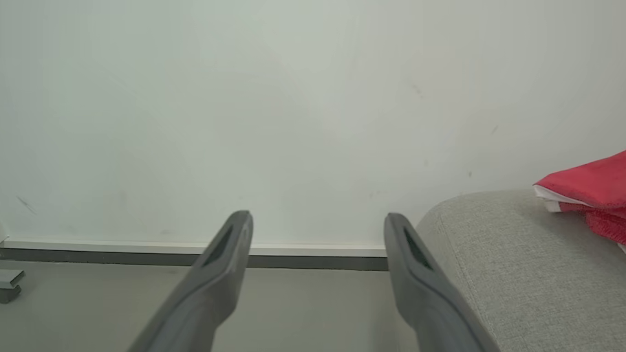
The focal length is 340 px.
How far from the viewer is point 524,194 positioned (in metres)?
0.407

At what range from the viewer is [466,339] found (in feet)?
0.208

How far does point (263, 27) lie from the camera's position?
0.597 metres

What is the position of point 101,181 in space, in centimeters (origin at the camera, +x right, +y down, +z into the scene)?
(-48.0, 1.3, 76.5)

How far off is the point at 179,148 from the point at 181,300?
68.9cm

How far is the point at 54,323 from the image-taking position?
69.7cm

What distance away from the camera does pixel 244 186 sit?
0.735 m

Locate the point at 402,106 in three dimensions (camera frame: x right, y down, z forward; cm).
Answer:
(16.4, -13.0, 62.9)

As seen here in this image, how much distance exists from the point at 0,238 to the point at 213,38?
78.6cm

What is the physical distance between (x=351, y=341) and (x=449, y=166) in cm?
39.7

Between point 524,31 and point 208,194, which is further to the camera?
point 208,194

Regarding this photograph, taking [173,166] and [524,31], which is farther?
[173,166]

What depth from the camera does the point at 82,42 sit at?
637 mm

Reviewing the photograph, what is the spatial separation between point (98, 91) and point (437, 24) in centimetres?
64.3

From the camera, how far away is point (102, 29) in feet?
2.047

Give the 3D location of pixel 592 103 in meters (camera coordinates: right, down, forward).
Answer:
(0.504, -0.132, 0.589)

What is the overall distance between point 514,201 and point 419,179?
29.4cm

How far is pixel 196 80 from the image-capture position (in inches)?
25.49

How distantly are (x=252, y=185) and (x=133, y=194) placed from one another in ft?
0.918

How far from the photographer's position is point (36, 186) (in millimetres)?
787
